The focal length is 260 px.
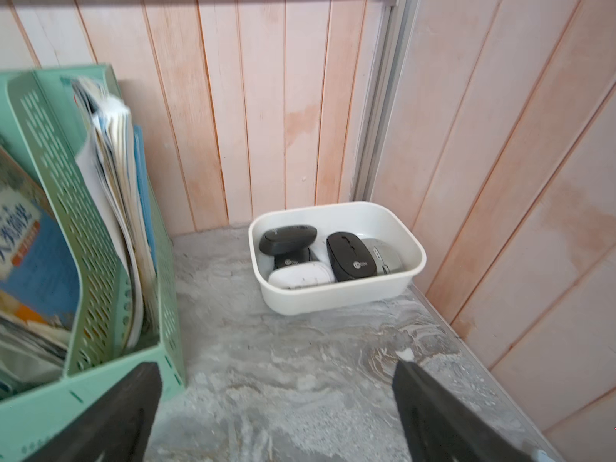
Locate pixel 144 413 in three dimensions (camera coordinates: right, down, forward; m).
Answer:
(-0.053, 0.056, 0.079)

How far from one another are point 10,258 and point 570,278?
55.2cm

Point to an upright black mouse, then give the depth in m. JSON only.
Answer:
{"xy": [346, 256], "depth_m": 0.387}

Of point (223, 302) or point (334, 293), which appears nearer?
point (334, 293)

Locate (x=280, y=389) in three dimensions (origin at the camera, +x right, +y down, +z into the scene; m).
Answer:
(-0.034, 0.171, 0.301)

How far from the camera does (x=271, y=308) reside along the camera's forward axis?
380 mm

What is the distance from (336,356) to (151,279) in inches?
9.51

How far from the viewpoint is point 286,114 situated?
44.4cm

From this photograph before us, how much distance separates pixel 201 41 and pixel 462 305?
1.717 feet

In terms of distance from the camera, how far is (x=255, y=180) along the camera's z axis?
0.49m

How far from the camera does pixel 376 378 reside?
323 millimetres

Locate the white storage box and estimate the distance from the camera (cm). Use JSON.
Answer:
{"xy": [323, 299], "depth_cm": 34.8}

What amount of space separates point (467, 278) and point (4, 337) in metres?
0.53

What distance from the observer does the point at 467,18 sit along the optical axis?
13.26 inches

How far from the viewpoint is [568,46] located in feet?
0.86

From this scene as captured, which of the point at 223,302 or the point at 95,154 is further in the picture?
the point at 223,302

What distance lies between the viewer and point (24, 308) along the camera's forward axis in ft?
0.69

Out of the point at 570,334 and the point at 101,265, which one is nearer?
the point at 570,334

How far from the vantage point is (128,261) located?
0.22 metres
